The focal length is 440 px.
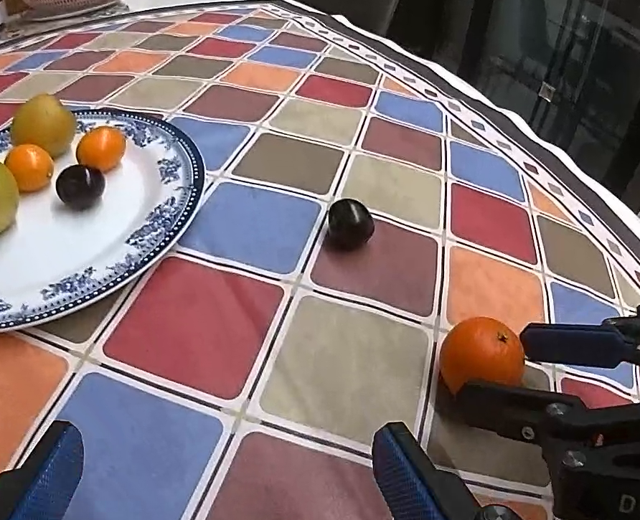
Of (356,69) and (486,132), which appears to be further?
(356,69)

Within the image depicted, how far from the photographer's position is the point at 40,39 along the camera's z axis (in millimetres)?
505

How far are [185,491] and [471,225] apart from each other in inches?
9.38

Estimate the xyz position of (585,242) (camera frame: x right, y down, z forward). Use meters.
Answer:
(0.218, -0.021, 0.313)

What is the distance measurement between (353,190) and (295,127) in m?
0.090

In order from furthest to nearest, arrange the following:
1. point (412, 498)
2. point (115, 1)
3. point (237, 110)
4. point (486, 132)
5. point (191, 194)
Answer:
point (115, 1), point (486, 132), point (237, 110), point (191, 194), point (412, 498)

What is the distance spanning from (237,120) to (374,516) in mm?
298

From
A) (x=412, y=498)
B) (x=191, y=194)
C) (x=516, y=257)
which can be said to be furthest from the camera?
(x=516, y=257)

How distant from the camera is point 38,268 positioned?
19.9cm

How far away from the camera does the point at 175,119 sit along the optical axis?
33.1 centimetres

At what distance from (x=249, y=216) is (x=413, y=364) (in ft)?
0.412

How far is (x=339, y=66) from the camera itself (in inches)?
18.67

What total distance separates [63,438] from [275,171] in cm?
23.2

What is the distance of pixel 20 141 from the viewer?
0.802 ft

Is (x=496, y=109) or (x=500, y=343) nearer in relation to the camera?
(x=500, y=343)

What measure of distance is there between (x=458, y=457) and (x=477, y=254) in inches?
5.35

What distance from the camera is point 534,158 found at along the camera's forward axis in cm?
39.7

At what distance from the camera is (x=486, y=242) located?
0.919 ft

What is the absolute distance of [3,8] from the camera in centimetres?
55.0

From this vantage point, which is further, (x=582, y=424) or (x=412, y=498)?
(x=582, y=424)

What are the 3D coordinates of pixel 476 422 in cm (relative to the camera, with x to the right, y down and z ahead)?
(6.2, 5.9, 15.3)

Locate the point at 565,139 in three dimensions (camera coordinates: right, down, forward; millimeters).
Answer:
(793, -392, 1211)

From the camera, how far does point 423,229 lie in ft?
0.904
